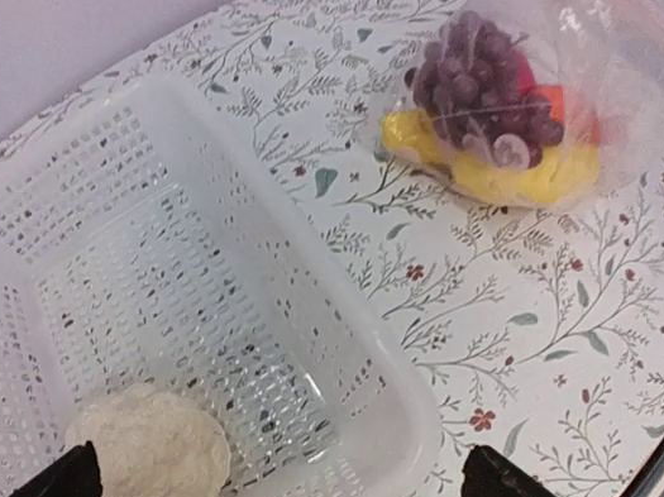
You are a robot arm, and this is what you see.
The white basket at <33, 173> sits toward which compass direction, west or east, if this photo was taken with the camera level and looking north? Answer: West
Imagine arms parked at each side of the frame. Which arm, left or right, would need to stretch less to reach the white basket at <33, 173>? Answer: Left
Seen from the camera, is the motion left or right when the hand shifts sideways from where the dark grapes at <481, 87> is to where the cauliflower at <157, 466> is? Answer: Left
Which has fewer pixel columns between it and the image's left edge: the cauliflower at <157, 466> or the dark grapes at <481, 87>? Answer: The cauliflower
